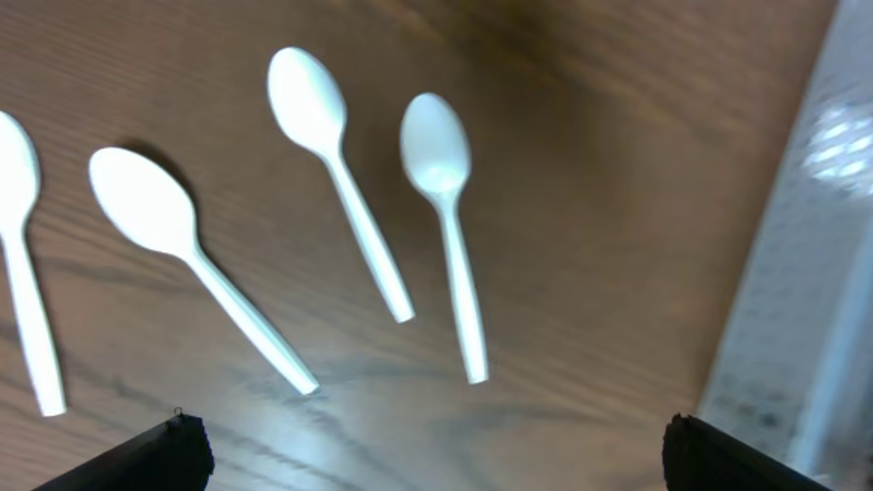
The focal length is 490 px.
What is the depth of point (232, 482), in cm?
27.4
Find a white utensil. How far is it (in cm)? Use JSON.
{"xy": [144, 201], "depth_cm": 26.2}
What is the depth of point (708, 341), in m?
0.30
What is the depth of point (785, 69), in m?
0.30
